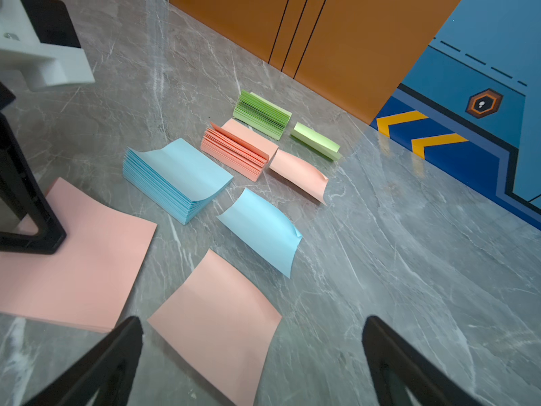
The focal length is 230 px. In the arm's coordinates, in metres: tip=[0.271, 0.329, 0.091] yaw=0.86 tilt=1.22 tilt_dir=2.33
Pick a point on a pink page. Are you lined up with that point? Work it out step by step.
Pink page: pixel (215, 316)
Where the gripper would land if lowered vertically: (220, 362)
Offset right in the image ≈ -0.007 m
Offset up in the image ≈ 0.027 m
Image right, in the arm's axes = (cos(yaw), sin(yaw)) = (cos(0.86), sin(0.86)) = (0.652, 0.758)
Image up, in the arm's axes = (-sin(yaw), cos(yaw)) = (-0.758, 0.652)
Move = offset right × image right + offset up × image up = -0.007 × (0.652, 0.758) + 0.027 × (-0.758, 0.652) = (-0.025, 0.012) m
Goal = tip + move = (0.271, 0.329) + (-0.025, 0.012) = (0.246, 0.341) m
Distance to move = √((-0.025)² + 0.012²) = 0.028 m
Lined up (within 0.02 m)? 0.028 ≥ 0.02, so no
